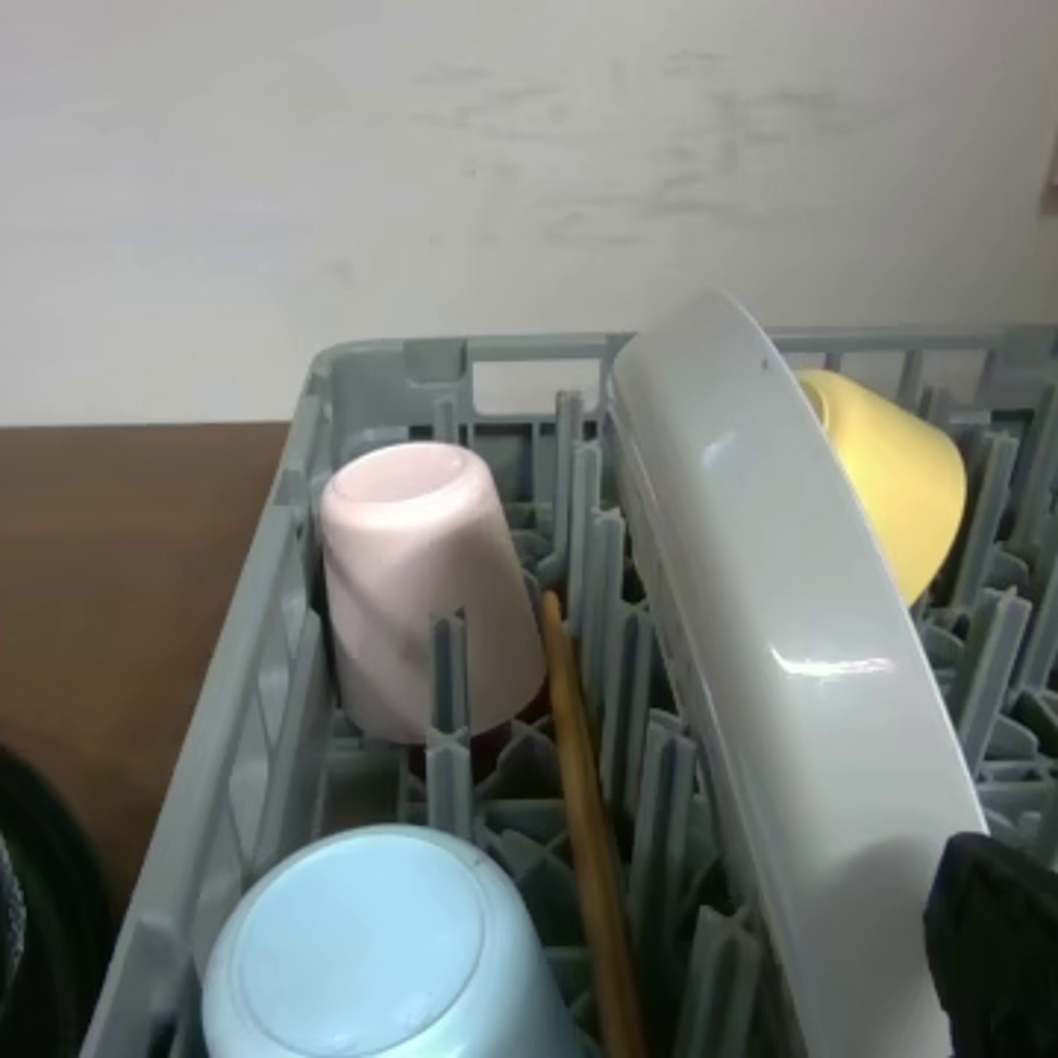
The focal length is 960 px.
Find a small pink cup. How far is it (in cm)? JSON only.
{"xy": [412, 527], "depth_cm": 29.7}
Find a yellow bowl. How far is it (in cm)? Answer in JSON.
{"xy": [903, 439], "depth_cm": 27.1}
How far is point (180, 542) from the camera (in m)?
0.499
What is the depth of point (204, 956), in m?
0.189
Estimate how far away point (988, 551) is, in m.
0.407
